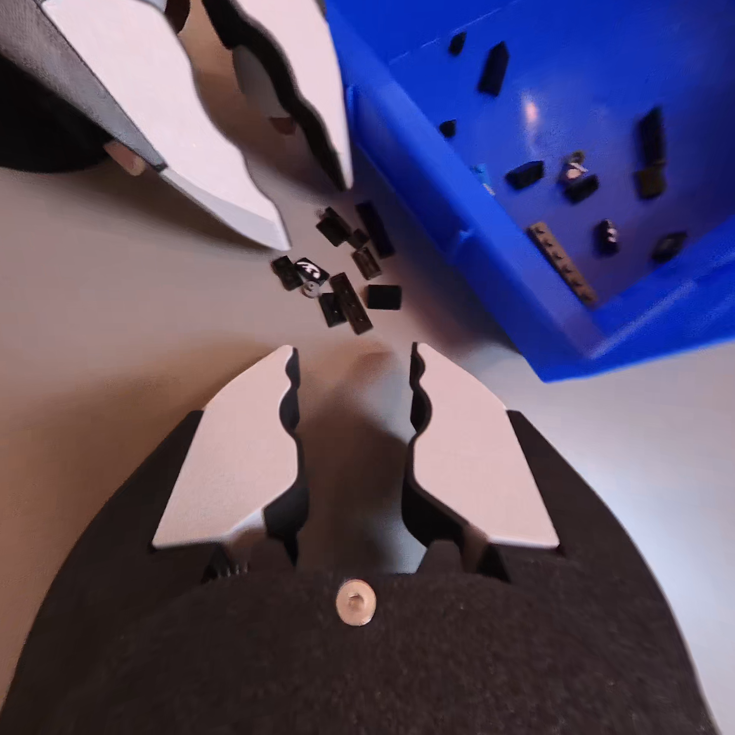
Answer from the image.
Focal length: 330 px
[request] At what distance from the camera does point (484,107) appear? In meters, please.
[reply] around 0.194 meters
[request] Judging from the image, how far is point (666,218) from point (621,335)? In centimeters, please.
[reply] around 12.7 centimeters
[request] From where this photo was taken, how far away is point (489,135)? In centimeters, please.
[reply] around 19.0 centimeters
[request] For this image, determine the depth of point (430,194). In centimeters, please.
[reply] around 13.0 centimeters
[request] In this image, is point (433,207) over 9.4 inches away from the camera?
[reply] nope
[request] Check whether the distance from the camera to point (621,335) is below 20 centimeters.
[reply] yep
